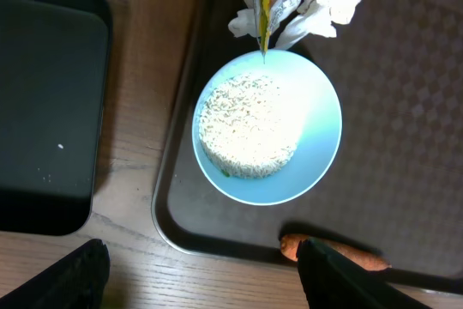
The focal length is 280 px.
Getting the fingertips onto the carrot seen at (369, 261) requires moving 0.176 m to the right, 0.155 m down and 0.140 m forward.
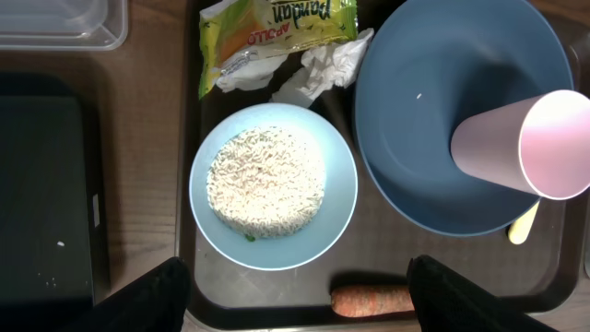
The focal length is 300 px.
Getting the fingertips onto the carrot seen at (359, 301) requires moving 0.055 m to the right, 0.147 m down and 0.111 m forward.
